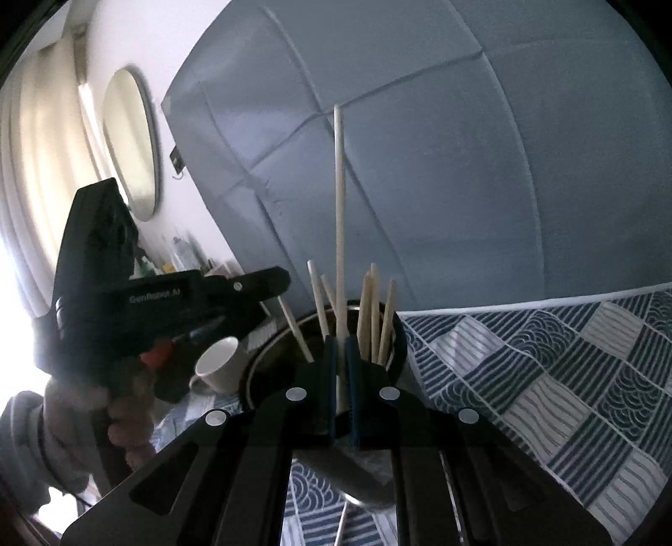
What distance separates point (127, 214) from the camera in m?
0.151

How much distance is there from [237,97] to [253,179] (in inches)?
6.00

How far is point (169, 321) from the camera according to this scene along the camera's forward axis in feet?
0.347

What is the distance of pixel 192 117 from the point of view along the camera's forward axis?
1.291 ft

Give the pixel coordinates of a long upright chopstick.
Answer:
(338, 210)

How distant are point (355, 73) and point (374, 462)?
35.7cm

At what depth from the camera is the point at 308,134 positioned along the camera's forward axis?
306mm

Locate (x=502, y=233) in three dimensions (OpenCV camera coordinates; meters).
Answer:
(0.194, -0.054, 0.252)

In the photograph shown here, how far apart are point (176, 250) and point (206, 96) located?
445 mm

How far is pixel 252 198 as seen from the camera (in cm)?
43.7

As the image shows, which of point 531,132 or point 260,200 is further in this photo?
point 260,200

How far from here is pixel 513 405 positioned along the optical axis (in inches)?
7.49

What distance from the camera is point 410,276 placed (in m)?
0.362

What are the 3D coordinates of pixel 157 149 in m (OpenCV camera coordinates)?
(-0.486, -0.356, 0.515)

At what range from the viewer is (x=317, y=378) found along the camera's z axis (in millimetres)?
90

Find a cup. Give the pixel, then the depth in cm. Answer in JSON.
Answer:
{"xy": [219, 370], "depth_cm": 37.1}

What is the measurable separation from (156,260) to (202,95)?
2.592 ft

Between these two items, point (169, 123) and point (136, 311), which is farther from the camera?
point (169, 123)

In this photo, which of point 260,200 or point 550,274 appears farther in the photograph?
point 260,200
